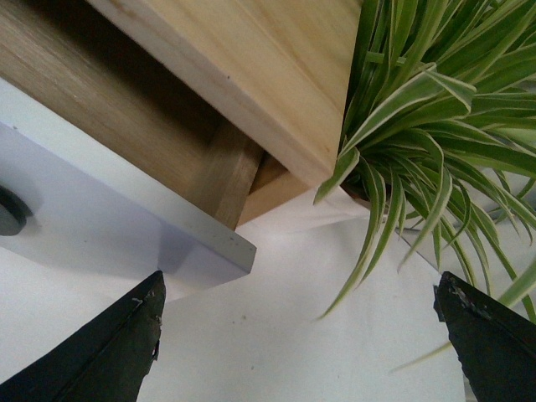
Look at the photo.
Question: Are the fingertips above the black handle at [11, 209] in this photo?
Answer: No

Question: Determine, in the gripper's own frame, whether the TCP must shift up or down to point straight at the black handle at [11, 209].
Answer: Up

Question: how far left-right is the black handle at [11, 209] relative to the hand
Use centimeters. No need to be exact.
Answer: Left by 8 centimeters

